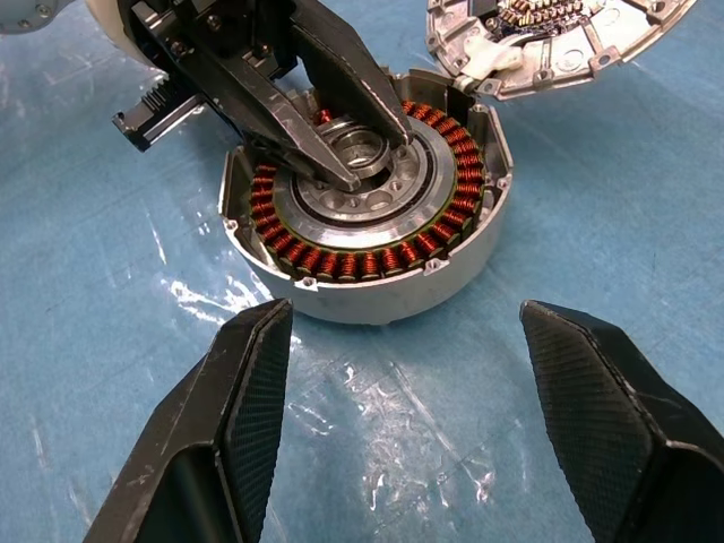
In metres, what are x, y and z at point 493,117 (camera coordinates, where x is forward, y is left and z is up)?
(0.140, -0.043, 0.050)

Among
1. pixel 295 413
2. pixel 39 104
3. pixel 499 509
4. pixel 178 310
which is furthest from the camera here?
pixel 39 104

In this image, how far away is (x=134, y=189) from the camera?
20.8cm

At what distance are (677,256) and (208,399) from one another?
0.510 ft

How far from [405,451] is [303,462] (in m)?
0.031

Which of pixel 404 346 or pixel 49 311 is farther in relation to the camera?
pixel 49 311

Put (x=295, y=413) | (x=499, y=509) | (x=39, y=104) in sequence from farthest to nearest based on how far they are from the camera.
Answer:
(x=39, y=104) → (x=295, y=413) → (x=499, y=509)

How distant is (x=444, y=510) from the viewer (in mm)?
121

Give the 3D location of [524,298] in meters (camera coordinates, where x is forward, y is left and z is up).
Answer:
(0.150, -0.056, -0.008)

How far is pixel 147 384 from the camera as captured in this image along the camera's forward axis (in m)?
0.154

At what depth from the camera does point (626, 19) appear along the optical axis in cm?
12.3

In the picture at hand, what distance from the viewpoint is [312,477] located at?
13.1 cm

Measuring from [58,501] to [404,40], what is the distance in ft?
0.808

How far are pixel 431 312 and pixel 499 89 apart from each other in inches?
2.98

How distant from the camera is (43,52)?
29.7 cm

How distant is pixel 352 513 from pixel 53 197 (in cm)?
20.1

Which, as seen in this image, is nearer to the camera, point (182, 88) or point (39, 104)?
point (182, 88)

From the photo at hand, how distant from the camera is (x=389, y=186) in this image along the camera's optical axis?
0.138 meters

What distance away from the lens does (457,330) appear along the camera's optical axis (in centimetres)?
14.7

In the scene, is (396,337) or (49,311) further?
(49,311)

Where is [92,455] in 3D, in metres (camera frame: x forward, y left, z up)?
(0.145, 0.087, -0.059)

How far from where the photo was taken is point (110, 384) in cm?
15.7

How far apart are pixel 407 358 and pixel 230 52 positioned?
0.116 meters
